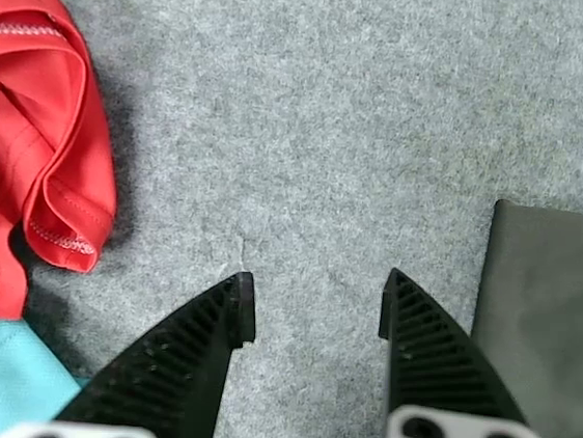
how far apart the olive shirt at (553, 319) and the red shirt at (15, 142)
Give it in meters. Approximately 0.284 m.
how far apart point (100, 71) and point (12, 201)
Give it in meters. Approximately 0.073 m.
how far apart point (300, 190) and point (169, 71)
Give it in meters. Approximately 0.087 m.
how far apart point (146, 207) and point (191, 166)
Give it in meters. Approximately 0.030 m.
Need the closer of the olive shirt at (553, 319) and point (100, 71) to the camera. Point (100, 71).
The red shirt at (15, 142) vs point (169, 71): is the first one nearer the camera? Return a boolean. True
